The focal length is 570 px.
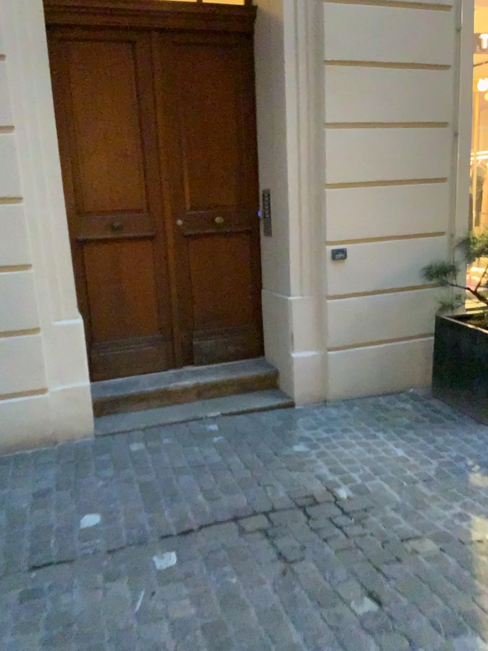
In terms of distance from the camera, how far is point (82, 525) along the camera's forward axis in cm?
262

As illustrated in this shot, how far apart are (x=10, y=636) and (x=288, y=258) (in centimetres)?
273

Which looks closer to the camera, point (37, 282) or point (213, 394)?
point (37, 282)

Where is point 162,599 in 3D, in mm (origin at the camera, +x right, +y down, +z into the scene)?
(-295, 996, 2076)

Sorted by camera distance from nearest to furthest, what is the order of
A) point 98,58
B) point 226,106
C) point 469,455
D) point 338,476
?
point 338,476 < point 469,455 < point 98,58 < point 226,106

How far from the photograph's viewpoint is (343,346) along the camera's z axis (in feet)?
13.4

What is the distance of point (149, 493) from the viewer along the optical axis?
288 cm

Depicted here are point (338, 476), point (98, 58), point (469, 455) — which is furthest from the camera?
point (98, 58)

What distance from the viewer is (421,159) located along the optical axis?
4000mm

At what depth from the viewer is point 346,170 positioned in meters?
3.81

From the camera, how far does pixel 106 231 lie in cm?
395

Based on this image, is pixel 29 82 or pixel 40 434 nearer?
pixel 29 82

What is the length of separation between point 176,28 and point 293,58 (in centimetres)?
87

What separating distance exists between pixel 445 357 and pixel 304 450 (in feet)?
4.44

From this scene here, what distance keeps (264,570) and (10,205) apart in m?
2.34

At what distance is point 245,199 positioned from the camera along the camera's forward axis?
167 inches

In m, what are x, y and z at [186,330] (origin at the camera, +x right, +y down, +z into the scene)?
(-0.43, 0.04, 4.27)

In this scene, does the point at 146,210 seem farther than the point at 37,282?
Yes

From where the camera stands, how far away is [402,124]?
3.89 metres

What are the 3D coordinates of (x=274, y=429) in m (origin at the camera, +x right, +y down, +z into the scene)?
(0.20, 0.67, 3.67)

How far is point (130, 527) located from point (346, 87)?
2950mm

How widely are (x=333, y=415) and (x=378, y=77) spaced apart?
2268 mm

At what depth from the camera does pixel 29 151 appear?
3.18 meters
